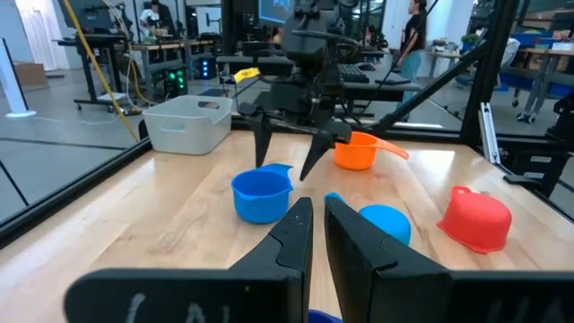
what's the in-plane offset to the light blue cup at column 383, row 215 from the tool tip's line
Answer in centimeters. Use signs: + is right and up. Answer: [+10.0, -11.9]
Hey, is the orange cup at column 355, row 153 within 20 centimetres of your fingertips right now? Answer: No
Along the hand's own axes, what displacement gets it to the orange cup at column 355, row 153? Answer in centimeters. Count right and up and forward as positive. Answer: [+11.0, -10.9, +41.3]
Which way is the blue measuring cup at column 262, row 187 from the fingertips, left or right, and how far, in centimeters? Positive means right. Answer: -5.0
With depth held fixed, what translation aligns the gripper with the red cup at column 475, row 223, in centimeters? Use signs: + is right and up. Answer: [+21.4, -13.1]
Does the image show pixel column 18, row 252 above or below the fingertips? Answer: Below
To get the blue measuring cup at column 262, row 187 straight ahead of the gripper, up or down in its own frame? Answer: down
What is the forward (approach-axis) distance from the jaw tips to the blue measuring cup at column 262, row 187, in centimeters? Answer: 28.7
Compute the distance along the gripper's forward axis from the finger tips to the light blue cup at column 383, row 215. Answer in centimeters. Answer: 20.6
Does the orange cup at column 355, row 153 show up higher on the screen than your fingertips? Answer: Yes
